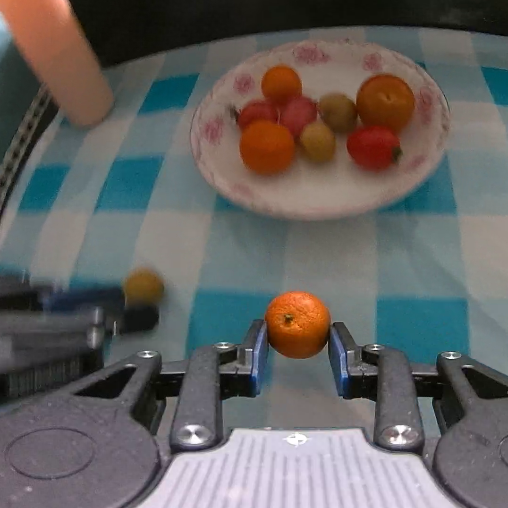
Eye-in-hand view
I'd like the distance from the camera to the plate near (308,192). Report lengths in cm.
22.9
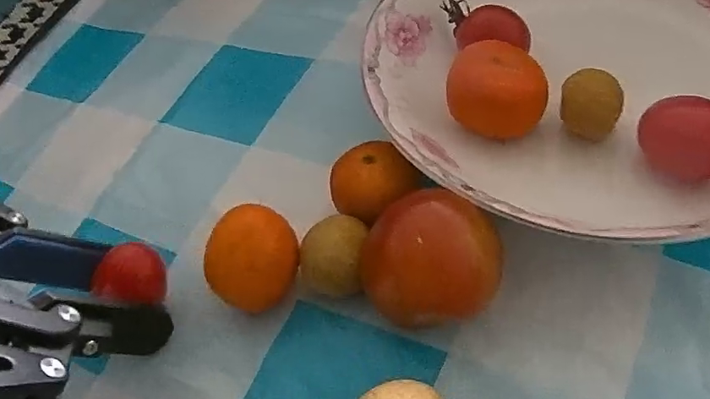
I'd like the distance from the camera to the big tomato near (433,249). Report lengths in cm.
17.7
